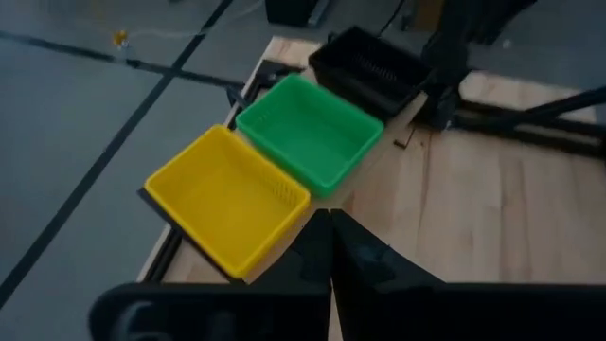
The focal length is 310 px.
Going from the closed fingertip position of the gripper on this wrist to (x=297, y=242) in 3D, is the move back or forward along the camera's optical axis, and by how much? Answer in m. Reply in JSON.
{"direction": "back", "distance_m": 0.031}

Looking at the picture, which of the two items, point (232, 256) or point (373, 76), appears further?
point (373, 76)

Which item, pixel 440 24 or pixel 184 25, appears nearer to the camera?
pixel 440 24

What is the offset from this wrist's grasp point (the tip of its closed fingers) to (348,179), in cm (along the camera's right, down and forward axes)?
(4.6, -1.1, 28.9)

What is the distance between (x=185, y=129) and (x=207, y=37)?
82.1cm

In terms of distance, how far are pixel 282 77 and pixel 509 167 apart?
1.683 feet

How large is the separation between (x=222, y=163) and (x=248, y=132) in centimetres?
6.1

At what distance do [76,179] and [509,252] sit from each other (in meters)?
1.831

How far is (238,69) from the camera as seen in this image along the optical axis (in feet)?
6.403

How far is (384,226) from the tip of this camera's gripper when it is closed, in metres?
0.447

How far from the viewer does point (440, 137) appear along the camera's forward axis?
63.0 centimetres

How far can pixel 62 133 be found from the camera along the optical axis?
1.700 meters

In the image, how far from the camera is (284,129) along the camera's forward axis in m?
0.446

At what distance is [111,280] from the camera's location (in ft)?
4.230

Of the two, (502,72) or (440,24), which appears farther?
(502,72)

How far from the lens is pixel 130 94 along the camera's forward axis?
1.849 m

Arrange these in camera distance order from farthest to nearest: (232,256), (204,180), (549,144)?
(549,144), (204,180), (232,256)

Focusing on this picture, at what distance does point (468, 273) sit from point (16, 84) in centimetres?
260.5

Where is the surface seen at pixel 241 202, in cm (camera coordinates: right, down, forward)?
(-8.0, 3.6, 38.6)

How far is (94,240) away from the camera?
4.531ft

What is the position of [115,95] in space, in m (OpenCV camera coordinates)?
(-1.149, -0.476, 1.845)

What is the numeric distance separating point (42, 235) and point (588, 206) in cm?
192.9

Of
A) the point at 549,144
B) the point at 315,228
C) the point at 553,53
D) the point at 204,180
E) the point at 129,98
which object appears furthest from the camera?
the point at 553,53

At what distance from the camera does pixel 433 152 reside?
61.2 centimetres

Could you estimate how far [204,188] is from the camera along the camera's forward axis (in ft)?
1.274

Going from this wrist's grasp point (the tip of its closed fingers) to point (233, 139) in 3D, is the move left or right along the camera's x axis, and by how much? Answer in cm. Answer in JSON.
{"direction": "left", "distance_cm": 9.5}

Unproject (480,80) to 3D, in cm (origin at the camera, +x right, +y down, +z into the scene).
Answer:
(41.0, -21.7, 71.2)
